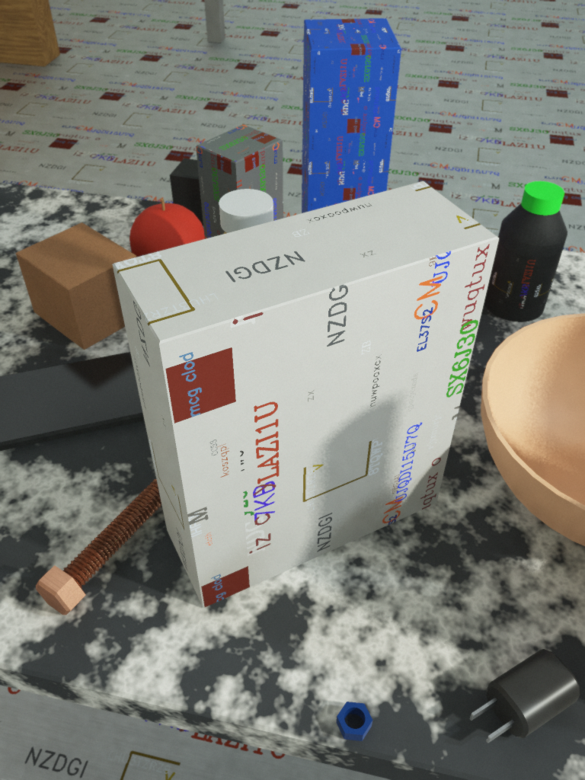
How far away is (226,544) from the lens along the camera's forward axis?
389 millimetres

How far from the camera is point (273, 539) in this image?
16.07 inches

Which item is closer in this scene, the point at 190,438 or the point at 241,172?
the point at 190,438

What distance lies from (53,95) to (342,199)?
7.357ft

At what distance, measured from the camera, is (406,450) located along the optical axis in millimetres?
415

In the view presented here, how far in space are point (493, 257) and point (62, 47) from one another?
2970 mm

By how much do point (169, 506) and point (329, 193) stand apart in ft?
1.027

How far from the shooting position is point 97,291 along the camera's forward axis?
56.6 cm

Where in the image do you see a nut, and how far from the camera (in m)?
(359, 711), 0.373 m

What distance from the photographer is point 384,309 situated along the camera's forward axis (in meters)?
0.327

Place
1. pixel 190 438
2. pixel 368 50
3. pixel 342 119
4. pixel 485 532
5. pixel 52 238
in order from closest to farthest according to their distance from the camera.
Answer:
pixel 190 438 < pixel 485 532 < pixel 368 50 < pixel 342 119 < pixel 52 238

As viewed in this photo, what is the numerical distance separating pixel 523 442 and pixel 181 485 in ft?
0.873

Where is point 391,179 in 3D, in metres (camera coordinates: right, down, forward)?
(0.284, -0.606, 2.049)

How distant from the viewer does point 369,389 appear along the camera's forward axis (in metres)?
0.361

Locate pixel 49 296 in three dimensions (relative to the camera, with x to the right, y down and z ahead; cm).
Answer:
(-19.7, -7.6, 57.7)

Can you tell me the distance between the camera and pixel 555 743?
367 mm

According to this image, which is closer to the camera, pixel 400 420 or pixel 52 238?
pixel 400 420

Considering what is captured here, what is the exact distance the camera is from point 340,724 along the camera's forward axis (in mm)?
366
